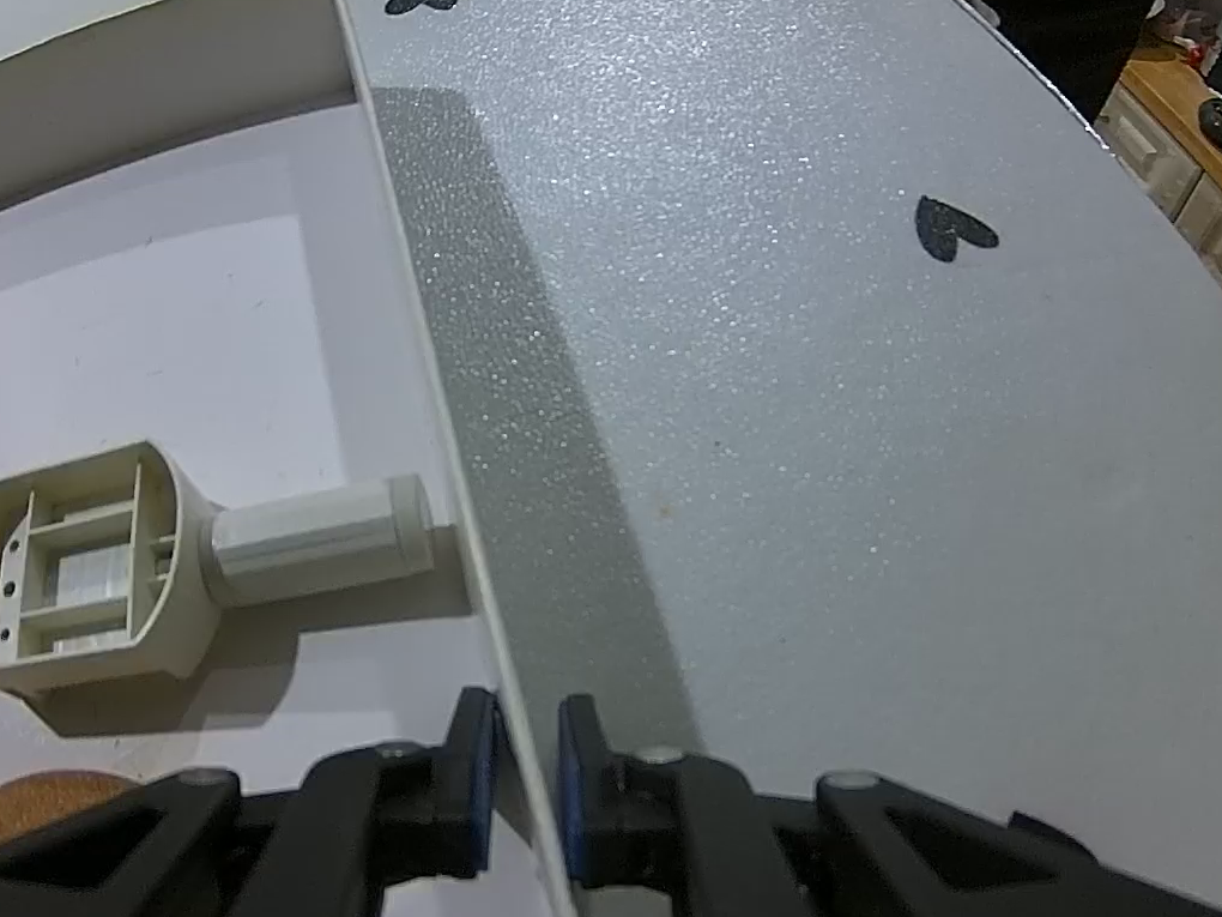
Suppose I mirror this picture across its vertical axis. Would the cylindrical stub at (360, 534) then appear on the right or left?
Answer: right
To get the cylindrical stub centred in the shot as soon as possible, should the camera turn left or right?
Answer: left
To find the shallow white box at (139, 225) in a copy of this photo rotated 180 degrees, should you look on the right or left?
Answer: right
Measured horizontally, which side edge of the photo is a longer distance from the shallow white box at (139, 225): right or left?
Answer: right
